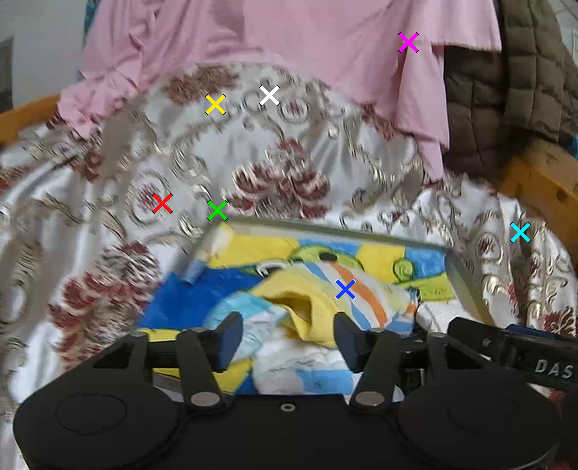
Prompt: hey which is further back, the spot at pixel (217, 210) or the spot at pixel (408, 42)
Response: the spot at pixel (408, 42)

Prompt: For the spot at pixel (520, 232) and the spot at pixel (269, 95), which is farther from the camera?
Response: the spot at pixel (269, 95)

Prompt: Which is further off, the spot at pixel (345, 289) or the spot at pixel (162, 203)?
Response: the spot at pixel (162, 203)

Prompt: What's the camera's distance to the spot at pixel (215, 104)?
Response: approx. 44.2 centimetres

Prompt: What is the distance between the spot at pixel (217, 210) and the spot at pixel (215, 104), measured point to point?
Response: approx. 19.9 centimetres

